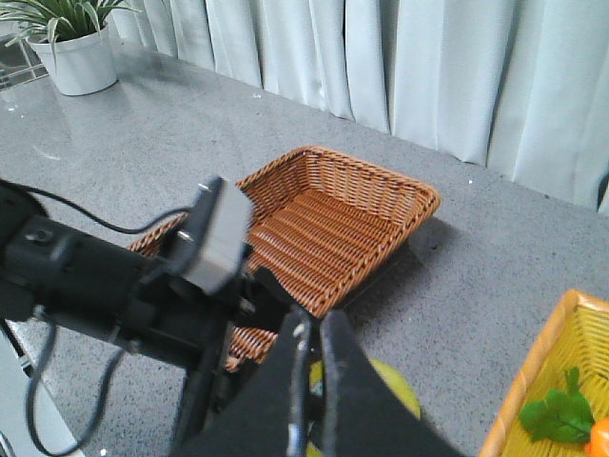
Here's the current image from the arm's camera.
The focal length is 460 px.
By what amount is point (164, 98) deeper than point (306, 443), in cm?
98.2
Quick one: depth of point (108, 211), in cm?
72.4
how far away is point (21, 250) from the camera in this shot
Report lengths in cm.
24.8
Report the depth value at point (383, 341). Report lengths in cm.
48.2
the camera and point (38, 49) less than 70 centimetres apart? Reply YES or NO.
NO
